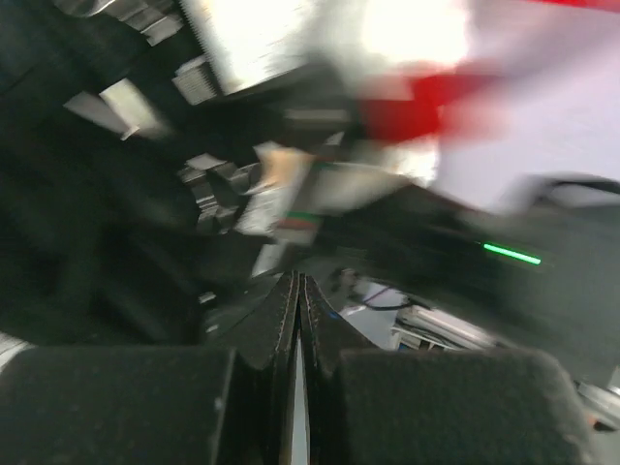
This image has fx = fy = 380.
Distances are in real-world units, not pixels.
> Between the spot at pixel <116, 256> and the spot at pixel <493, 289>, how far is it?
20.7 centimetres
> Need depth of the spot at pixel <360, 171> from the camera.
18.3 centimetres
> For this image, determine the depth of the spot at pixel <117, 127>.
21.6 centimetres
